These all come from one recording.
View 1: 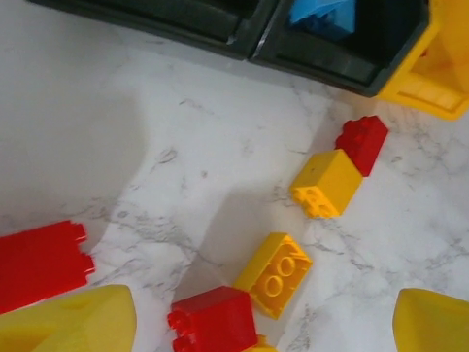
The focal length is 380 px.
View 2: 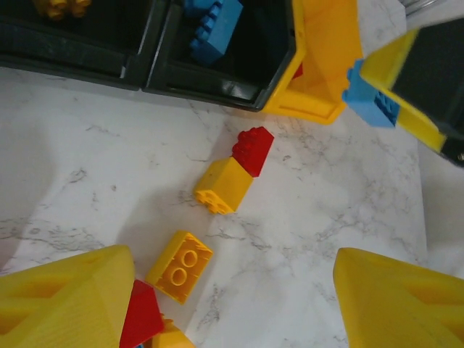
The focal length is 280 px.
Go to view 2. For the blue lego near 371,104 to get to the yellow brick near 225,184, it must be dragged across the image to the left.
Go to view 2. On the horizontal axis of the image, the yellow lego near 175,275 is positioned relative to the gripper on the left.
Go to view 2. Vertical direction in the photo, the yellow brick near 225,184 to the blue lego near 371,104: up.
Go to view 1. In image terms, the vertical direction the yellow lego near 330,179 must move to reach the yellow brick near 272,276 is down.
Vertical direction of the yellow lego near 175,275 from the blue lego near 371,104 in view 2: down
